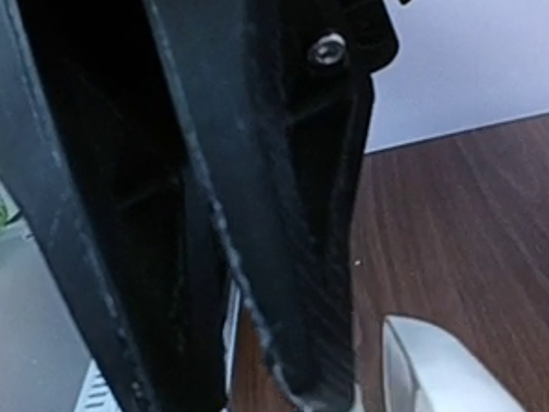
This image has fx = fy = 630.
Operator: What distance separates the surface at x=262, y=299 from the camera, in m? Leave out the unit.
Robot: 0.065
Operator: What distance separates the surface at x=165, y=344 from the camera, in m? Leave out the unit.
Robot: 0.078
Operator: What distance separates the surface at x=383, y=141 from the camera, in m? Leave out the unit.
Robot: 0.737
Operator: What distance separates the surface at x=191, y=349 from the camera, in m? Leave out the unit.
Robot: 0.084
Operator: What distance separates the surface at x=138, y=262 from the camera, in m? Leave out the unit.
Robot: 0.081
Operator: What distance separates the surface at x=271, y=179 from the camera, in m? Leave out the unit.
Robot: 0.067
